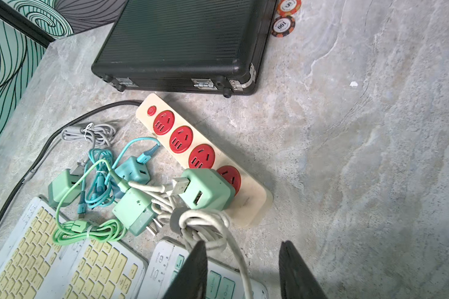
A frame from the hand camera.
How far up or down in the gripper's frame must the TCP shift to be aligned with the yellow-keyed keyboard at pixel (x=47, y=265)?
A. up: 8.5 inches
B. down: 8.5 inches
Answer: B
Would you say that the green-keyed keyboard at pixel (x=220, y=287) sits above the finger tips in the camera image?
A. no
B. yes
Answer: A
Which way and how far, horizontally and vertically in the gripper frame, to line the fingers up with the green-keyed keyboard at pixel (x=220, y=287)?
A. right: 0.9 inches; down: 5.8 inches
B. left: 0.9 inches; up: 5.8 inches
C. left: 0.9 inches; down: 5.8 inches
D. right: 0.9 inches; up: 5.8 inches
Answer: C
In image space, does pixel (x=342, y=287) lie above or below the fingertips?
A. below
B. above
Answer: A
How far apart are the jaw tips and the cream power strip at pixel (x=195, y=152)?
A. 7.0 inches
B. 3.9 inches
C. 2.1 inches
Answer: A
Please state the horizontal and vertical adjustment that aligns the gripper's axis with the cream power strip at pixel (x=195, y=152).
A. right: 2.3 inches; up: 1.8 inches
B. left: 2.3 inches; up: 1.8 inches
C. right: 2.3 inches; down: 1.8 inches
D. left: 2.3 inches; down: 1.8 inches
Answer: D
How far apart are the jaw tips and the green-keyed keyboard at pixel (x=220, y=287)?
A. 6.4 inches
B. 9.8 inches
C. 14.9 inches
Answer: A
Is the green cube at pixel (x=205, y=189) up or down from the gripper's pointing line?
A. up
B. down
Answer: B
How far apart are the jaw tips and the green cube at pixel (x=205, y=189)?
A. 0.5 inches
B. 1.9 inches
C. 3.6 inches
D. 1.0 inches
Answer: C
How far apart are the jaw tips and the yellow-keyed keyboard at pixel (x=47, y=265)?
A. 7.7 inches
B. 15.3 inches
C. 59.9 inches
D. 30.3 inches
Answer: B
